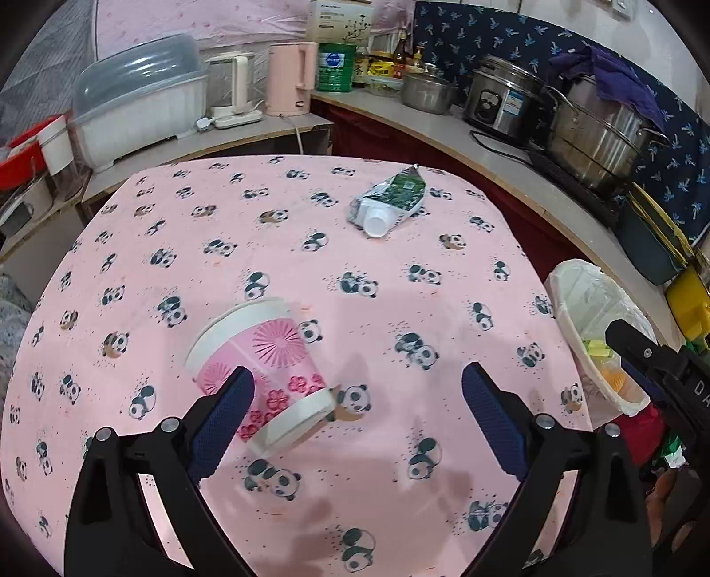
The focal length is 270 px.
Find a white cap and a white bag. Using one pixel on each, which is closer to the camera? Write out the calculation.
White cap: at (378, 221), depth ≈ 28.2 cm
White bag: at (585, 297), depth ≈ 35.2 cm
Depths: 28.2 < 35.2
Answer: white cap
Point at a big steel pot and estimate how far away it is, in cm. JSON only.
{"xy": [504, 91], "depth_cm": 54.6}
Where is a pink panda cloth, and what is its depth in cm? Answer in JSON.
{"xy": [398, 484], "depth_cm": 14.7}
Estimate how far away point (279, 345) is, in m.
0.16
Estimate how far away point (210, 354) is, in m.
0.15
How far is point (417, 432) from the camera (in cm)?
17.4
